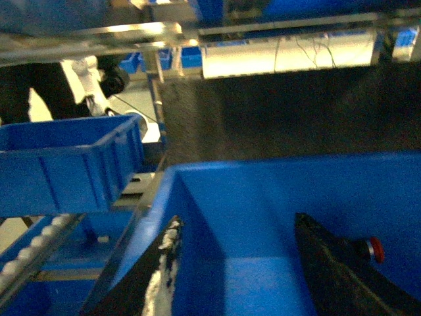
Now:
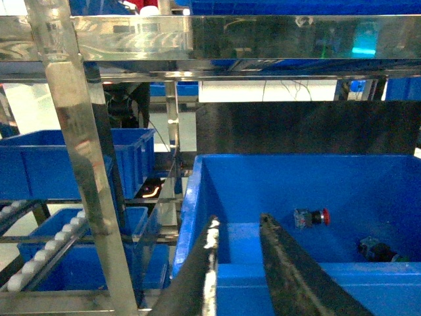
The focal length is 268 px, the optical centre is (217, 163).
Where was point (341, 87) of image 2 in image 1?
[381, 44]
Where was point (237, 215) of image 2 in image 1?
[239, 248]
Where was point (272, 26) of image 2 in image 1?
out of view
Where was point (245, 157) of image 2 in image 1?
[246, 166]
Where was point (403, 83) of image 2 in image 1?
out of view
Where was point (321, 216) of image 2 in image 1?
[370, 250]
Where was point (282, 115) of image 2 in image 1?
[304, 94]
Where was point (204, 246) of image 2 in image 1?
on the gripper
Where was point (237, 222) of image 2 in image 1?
[239, 256]
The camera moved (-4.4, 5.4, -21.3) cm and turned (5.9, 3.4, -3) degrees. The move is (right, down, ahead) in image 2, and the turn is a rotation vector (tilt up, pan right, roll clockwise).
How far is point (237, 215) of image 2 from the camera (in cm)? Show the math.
Match in image 1: (239, 248)
Lens distortion: small
Without the rotation = (239, 248) rotated by (-5.9, -3.4, 3) degrees = (218, 280)
Disparity in y = 280 - 215 = 65 px
Pixels from centre = 280 - 163 = 117 px
Depth = (focal length * move down - pixels from centre * move ahead) / disparity = (268 * 5.4 - 117 * (-21.3)) / 65 = (1447.2 - (-2492.1)) / 65 = 3939.3 / 65 = 60.6 cm
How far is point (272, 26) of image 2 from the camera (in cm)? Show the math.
Match in image 1: out of view, so can't triangulate
Depth ~ 23.1 cm
